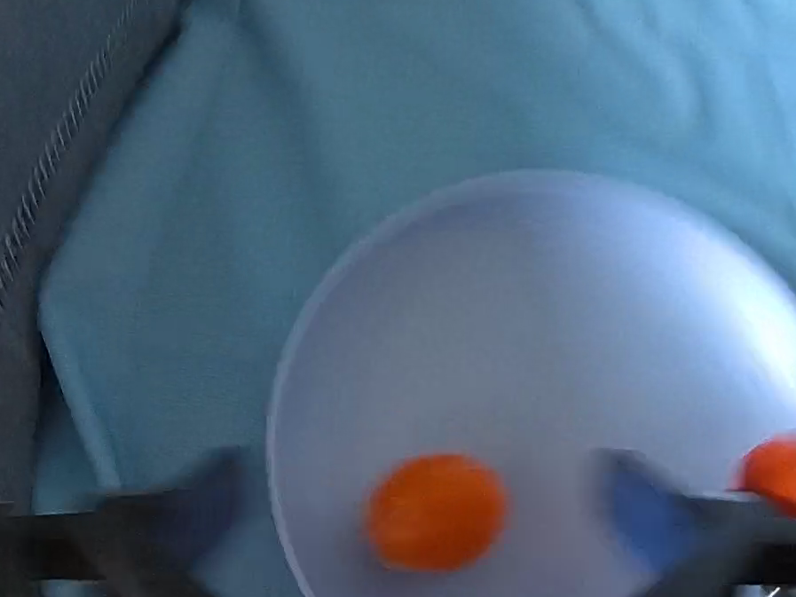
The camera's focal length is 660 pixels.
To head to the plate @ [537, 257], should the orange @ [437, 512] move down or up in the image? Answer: up
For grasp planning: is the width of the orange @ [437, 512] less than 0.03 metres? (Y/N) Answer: N
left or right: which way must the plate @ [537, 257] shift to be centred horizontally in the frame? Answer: left
